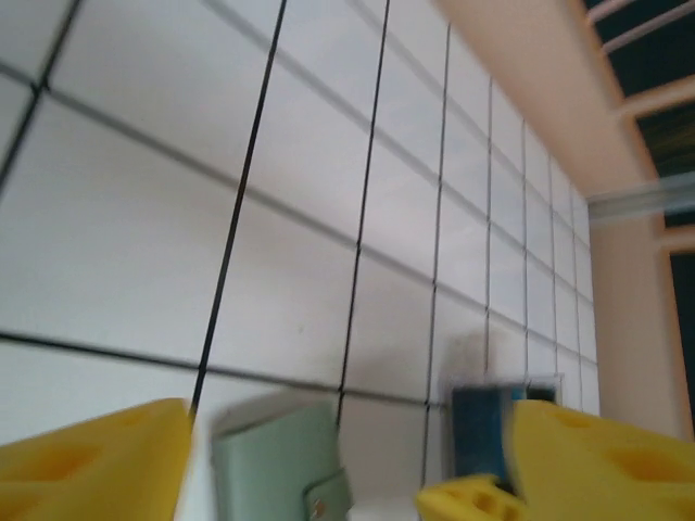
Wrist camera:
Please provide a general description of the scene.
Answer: The photo shows a tilted view of a surface of white square tiles separated by dark lines, with a pale green object and a dark blue object near the bottom. Blurry yellow gripper parts appear along the lower edge. A beige area with dark panels is visible on the right.
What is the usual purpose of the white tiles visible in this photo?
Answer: Tiles of this kind are normally used to cover a surface so that it is durable and easy to clean.
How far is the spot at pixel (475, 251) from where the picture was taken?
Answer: 0.437 m
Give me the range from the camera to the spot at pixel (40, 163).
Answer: 0.171 m
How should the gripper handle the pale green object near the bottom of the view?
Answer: It should approach slowly, align its fingers with opposite sides of the object, and close gently until the grip is secure.
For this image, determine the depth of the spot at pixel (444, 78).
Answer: 0.441 m
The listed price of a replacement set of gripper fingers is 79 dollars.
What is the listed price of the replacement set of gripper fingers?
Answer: 79 dollars
